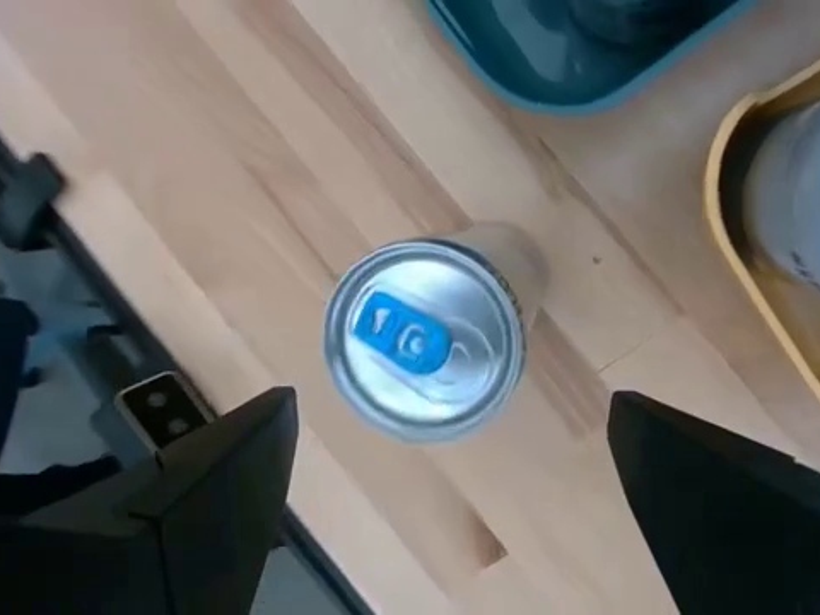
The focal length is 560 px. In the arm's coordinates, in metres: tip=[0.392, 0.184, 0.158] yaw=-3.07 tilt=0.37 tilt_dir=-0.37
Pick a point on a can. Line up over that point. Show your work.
Can: at (438, 298)
Spot straight below the gripper: (485, 362)
Gap right in the image ≈ -0.012 m
Gap up in the image ≈ 0.016 m
Image right, in the arm's axes = (cos(yaw), sin(yaw)) = (cos(-3.07), sin(-3.07)) = (-0.997, -0.072)
Image up, in the arm's axes = (-sin(yaw), cos(yaw)) = (0.072, -0.997)
Move = gap right × image right + gap up × image up = -0.012 × (-0.997, -0.072) + 0.016 × (0.072, -0.997) = (0.013, -0.015) m
Target = tip + move = (0.392, 0.184) + (0.013, -0.015) = (0.405, 0.169) m
Distance to move = √(0.013² + (-0.015)²) = 0.01985 m
Lined up before moving (within 0.02 m)? 0.01985 < 0.02, so yes
